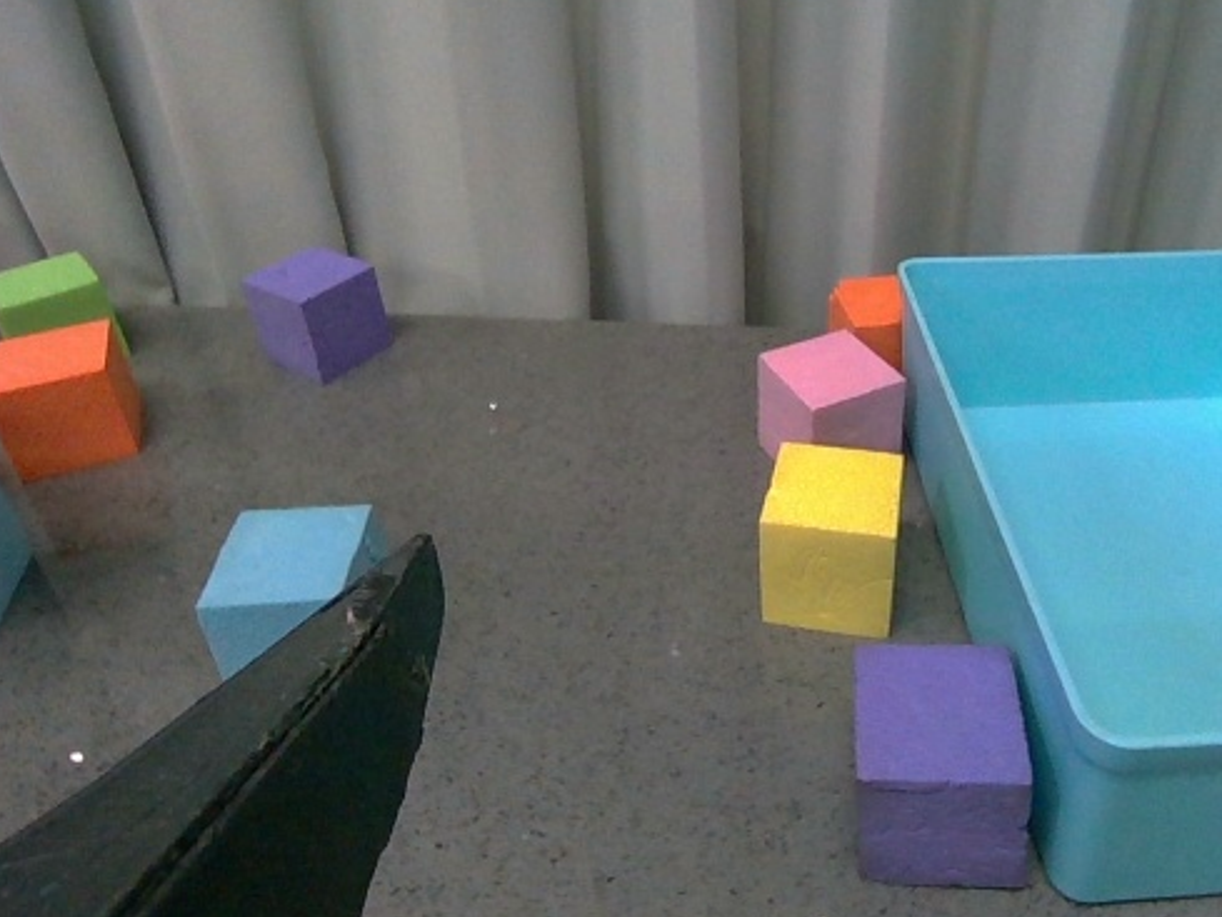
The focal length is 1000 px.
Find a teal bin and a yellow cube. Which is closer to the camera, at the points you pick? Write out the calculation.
Teal bin: pixel (1128, 421), depth ≈ 60.3 cm
Yellow cube: pixel (833, 503), depth ≈ 44.5 cm
Depths: 44.5 < 60.3
Answer: yellow cube
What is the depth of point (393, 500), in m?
0.55
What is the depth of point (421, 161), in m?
0.67
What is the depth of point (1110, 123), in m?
0.63
